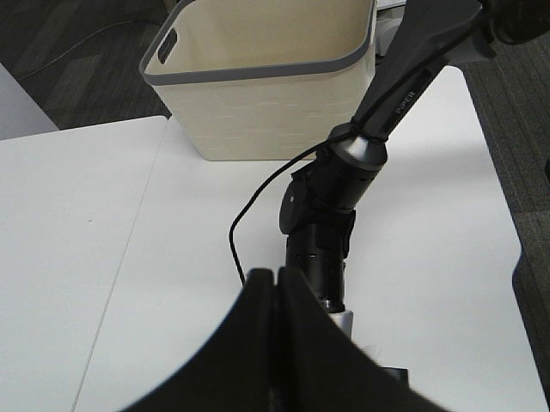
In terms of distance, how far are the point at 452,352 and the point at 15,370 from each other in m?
0.617

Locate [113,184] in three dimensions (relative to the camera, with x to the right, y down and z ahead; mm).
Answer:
(-319, -6, 846)

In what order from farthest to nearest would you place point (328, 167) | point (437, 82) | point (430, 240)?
point (437, 82)
point (430, 240)
point (328, 167)

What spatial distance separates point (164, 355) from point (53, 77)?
2788mm

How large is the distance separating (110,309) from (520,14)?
642mm

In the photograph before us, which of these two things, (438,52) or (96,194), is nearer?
(438,52)

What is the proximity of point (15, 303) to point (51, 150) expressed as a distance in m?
0.383

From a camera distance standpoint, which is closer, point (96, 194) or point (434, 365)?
point (434, 365)

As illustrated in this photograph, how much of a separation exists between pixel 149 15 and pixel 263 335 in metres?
3.353

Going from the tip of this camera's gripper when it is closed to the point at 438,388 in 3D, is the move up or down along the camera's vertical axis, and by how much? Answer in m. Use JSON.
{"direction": "down", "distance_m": 0.193}

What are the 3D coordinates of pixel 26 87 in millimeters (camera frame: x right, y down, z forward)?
(-1659, -674, 2875)

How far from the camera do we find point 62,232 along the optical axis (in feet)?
2.623

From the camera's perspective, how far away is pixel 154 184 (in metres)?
0.811

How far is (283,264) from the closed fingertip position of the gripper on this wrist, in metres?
0.512

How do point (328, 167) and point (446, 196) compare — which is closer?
point (328, 167)

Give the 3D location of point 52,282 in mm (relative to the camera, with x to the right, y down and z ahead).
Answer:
(-375, 163, 728)

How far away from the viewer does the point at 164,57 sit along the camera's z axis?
0.766m

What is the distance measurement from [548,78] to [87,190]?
179.0 centimetres

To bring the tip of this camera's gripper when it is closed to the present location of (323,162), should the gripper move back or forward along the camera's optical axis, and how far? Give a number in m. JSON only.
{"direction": "forward", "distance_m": 0.329}

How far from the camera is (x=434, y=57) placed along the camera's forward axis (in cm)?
36.0

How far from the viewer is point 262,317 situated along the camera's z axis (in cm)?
9.0

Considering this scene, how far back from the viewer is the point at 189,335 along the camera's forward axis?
600 millimetres

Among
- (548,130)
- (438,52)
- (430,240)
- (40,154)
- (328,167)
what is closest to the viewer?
(438,52)

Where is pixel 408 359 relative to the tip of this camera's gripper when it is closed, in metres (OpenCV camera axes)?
(0.159, 0.171, 0.383)

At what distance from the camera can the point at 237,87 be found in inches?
25.14

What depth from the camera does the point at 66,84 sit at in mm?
2745

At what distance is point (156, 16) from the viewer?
3018 mm
